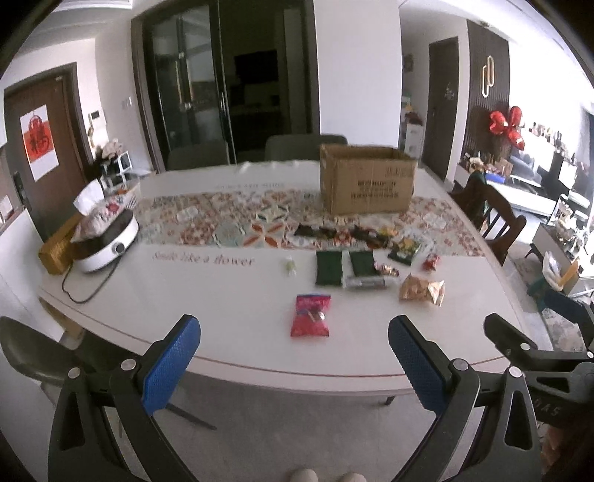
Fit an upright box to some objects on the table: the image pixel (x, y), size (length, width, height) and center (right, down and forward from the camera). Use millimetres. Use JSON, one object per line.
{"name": "pink snack bag", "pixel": [309, 318], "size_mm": [74, 54, 16], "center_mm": [23, 117, 342]}
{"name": "clear plastic tube", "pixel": [350, 282], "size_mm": [76, 20, 23], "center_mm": [119, 77, 379]}

